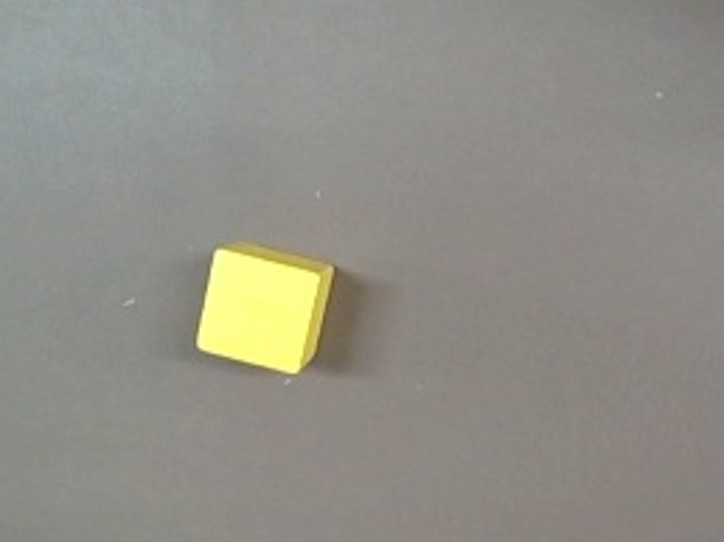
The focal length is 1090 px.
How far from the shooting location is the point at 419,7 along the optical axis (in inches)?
21.26

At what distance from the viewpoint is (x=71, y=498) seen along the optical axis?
59.0 centimetres

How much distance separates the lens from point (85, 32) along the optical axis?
0.565 metres

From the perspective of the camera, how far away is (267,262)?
51.3 cm

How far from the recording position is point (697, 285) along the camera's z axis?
532 mm

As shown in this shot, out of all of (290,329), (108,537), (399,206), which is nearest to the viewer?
(290,329)

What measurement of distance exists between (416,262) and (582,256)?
0.272ft

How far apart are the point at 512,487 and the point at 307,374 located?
0.397 feet

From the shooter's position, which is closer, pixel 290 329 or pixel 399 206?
pixel 290 329

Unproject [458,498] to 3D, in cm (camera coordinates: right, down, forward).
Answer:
(5.1, 11.9, 55.9)

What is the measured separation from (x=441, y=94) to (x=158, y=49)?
14.0 centimetres

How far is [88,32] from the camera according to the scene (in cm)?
56.5

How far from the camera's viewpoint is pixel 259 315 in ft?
1.691

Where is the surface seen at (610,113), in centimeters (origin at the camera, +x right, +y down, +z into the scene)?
(12.1, -7.6, 53.1)

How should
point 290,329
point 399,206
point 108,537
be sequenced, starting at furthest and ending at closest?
point 108,537 → point 399,206 → point 290,329

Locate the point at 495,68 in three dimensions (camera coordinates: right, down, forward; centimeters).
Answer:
(6.6, -9.6, 53.7)

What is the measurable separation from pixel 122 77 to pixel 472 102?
173 mm

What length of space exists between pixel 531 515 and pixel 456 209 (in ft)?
0.535

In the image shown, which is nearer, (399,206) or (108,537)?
(399,206)

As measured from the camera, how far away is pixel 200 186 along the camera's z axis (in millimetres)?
564

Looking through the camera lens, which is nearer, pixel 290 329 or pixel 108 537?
pixel 290 329

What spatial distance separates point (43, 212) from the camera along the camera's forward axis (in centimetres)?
57.7

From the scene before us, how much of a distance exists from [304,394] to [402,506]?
3.08 inches
